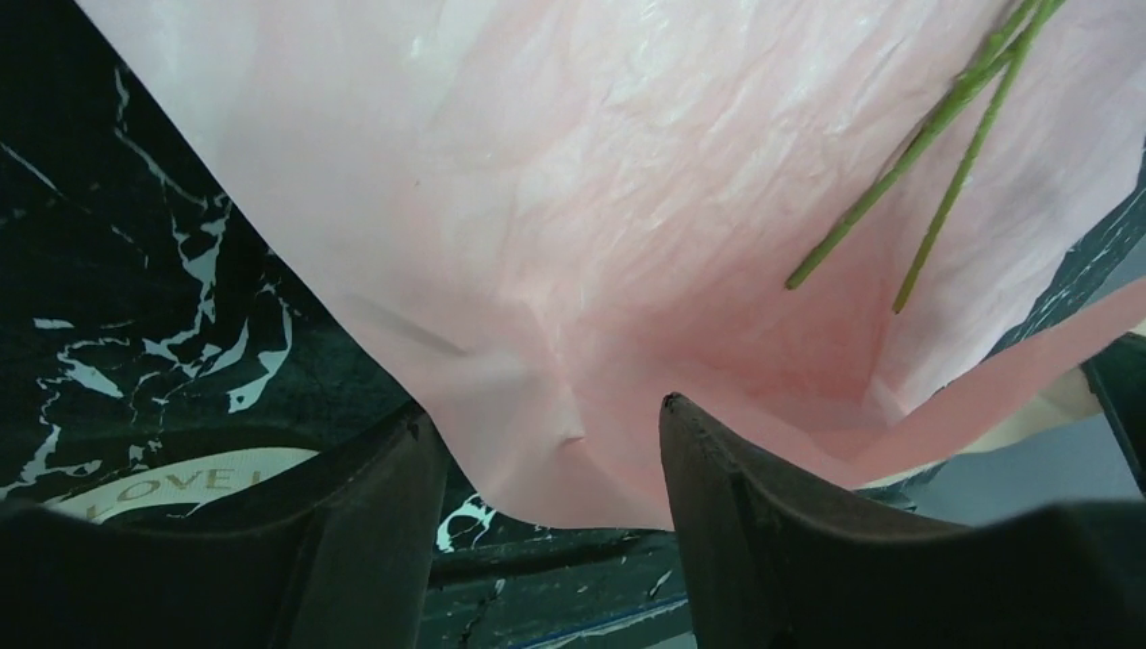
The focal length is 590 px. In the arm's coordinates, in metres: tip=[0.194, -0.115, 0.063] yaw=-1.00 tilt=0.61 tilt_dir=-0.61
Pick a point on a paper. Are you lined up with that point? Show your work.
Paper: at (542, 179)
Where the gripper would land if it went straight down: (485, 323)
Offset right in the image ≈ 0.023 m
Offset up in the image ≈ 0.039 m
Image right, in the arm's axes = (cos(yaw), sin(yaw)) = (cos(-1.00), sin(-1.00)) = (0.540, -0.841)
Image up, in the arm's axes = (-sin(yaw), cos(yaw)) = (0.841, 0.540)
Move = offset right × image right + offset up × image up = 0.023 × (0.540, -0.841) + 0.039 × (0.841, 0.540) = (0.045, 0.002) m
New position = tip + move = (0.194, -0.115) + (0.045, 0.002) = (0.239, -0.113) m
Distance to move = √(0.045² + 0.002²) = 0.045 m
Lined up (within 0.02 m)? 0.045 ≥ 0.02, so no
